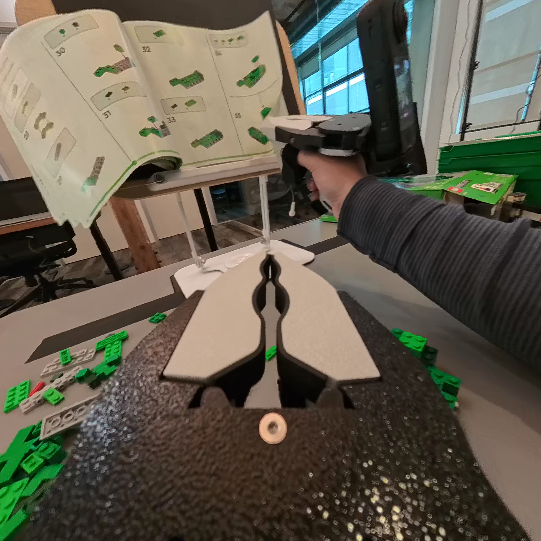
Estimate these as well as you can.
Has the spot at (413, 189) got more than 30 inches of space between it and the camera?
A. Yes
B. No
B
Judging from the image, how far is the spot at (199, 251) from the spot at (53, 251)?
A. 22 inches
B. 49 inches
B
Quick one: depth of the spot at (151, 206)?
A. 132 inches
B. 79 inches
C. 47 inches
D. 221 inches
A
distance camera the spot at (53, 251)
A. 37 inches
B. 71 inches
B
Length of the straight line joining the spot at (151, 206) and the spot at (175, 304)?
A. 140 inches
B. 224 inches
A
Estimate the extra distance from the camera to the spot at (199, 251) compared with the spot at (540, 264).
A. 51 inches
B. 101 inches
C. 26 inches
B
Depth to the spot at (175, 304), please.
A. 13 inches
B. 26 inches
A
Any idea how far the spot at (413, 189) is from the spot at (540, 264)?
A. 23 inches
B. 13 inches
B
